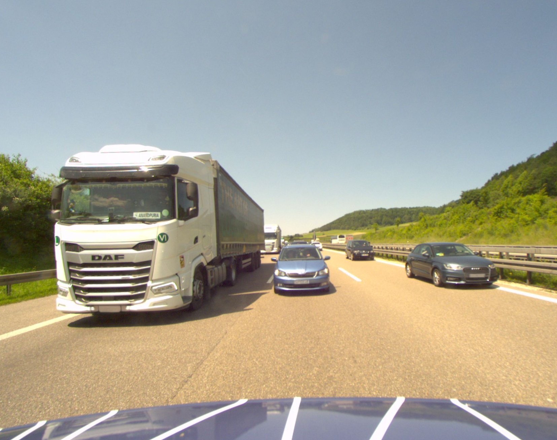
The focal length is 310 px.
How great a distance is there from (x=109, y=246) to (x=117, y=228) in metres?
0.36

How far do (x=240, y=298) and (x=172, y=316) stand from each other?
333cm

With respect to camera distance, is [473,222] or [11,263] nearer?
[11,263]

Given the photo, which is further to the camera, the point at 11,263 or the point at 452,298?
the point at 11,263

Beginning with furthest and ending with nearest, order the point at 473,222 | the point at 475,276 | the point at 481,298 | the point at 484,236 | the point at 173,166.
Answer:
the point at 473,222 > the point at 484,236 > the point at 475,276 > the point at 481,298 > the point at 173,166

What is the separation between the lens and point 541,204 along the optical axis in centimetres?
4329

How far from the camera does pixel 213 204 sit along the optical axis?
8.96 metres

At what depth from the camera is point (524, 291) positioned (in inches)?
339

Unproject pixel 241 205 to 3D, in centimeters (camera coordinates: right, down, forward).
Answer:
(-155, -60, 1350)

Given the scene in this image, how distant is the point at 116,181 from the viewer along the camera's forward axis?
6.05 m

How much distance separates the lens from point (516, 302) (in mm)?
7096

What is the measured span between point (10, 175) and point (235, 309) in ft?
49.2

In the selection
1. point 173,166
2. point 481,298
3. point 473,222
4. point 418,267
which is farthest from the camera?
point 473,222

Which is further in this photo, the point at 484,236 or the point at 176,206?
the point at 484,236

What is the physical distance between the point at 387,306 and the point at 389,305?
0.60 ft

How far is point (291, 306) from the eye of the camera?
25.3 ft

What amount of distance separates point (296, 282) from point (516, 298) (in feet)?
19.0

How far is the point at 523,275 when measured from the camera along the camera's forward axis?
33.2ft

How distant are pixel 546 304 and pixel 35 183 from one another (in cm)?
2213

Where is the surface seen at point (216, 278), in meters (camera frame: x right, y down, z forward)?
(-1.78, 1.72, 8.91)

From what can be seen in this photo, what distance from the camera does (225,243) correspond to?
979 centimetres

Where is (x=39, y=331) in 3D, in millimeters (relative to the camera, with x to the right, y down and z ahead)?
(-4824, 2282, 6362)

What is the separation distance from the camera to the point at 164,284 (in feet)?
19.2
